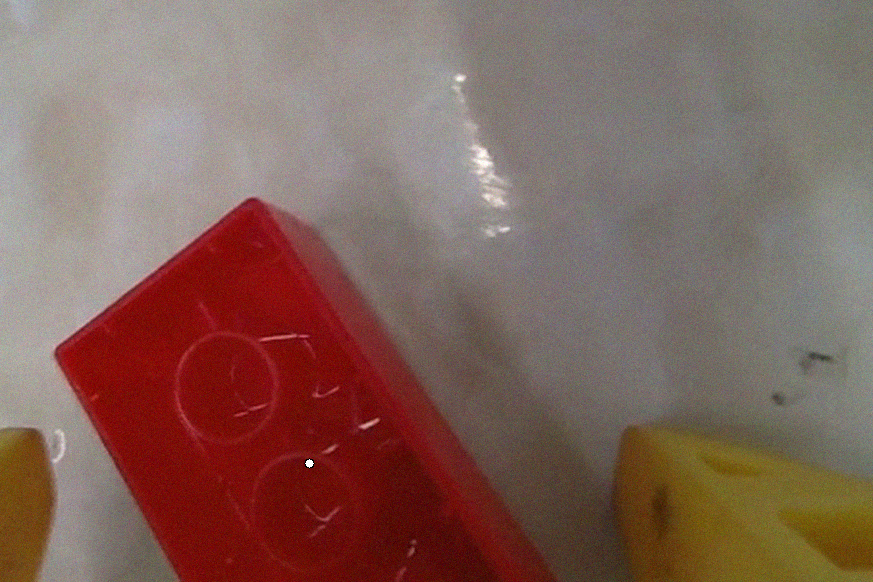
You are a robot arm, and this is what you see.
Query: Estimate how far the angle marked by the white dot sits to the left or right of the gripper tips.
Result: 0.3cm to the left
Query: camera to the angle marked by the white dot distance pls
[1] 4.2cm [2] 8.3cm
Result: [2]
